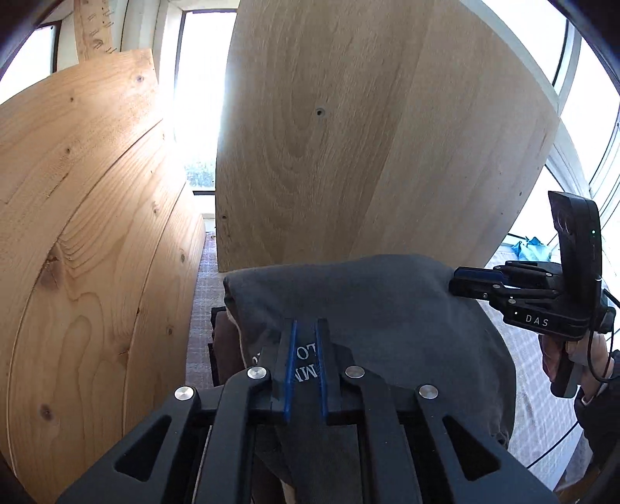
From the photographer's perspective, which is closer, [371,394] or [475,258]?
[371,394]

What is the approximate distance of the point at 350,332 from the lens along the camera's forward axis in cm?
12.9

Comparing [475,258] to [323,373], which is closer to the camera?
[323,373]

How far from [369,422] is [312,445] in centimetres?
5.5

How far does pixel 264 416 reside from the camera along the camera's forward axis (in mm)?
62

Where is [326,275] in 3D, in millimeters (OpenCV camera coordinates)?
(11, 7, 143)

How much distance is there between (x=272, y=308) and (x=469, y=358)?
139 millimetres

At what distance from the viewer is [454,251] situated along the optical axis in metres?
0.34

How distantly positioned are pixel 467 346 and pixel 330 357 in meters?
0.12

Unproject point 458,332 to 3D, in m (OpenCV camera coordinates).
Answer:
(0.108, 0.049, 0.141)

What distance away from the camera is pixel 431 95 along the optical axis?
0.15 metres

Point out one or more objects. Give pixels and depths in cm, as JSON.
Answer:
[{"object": "grey garment", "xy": [372, 310], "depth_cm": 13.9}]

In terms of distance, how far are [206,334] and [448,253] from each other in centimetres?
37.2

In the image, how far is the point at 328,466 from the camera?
3.11 inches

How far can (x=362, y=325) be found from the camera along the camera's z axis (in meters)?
0.13

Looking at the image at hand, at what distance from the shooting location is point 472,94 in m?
0.15

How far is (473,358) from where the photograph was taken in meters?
0.13

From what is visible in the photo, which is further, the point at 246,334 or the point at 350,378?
the point at 246,334
